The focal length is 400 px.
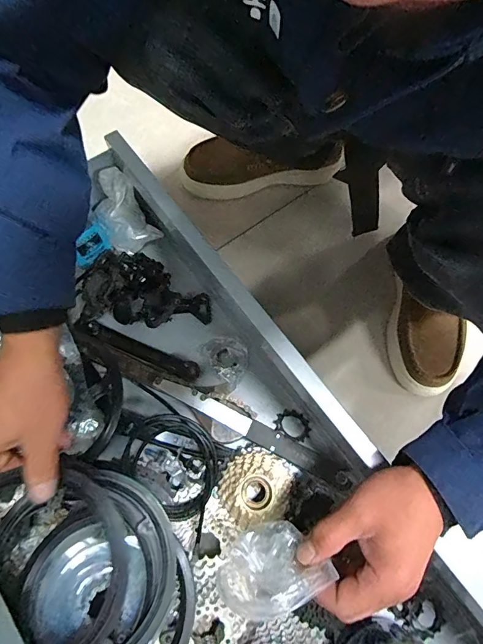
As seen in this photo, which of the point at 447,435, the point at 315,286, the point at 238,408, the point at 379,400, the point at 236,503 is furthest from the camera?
the point at 315,286

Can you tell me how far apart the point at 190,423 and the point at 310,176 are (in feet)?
1.403

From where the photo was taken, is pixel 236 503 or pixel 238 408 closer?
pixel 236 503

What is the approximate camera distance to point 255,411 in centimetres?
54.1

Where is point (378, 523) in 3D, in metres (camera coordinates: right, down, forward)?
(0.108, 0.158, 0.311)

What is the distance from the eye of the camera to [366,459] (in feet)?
1.287

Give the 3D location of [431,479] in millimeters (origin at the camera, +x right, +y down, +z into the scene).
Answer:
(156, 129, 324)

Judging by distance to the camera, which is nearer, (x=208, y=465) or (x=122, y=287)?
(x=208, y=465)

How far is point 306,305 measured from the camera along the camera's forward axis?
0.640 metres

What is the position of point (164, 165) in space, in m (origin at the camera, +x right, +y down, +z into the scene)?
(-0.140, -0.283, 0.719)

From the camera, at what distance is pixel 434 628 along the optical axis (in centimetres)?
45.4

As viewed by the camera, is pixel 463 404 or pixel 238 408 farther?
pixel 238 408

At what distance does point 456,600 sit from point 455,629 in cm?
3.1

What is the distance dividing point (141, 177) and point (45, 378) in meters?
0.281

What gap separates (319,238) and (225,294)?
19.9cm

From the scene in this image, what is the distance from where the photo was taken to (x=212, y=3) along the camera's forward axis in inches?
10.46

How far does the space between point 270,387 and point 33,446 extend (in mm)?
307

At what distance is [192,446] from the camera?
513mm

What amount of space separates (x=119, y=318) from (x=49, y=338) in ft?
0.738

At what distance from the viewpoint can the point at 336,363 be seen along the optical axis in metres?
0.607

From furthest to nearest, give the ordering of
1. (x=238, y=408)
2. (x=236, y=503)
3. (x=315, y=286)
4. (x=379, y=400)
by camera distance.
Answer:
1. (x=315, y=286)
2. (x=379, y=400)
3. (x=238, y=408)
4. (x=236, y=503)

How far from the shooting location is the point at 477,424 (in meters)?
0.330

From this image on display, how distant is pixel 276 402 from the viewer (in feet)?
1.798
